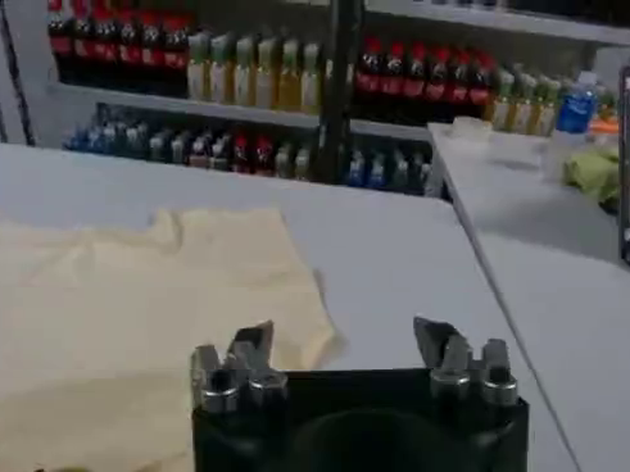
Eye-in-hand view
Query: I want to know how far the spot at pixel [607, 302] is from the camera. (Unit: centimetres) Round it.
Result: 47
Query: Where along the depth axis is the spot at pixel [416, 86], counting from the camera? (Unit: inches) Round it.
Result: 53
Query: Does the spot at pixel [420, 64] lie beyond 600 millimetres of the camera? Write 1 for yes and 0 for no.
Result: 1
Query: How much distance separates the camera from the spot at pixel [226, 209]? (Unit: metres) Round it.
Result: 0.59
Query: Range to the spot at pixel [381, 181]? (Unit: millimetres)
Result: 1458
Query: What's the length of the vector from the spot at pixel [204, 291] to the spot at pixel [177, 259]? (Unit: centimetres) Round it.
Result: 7
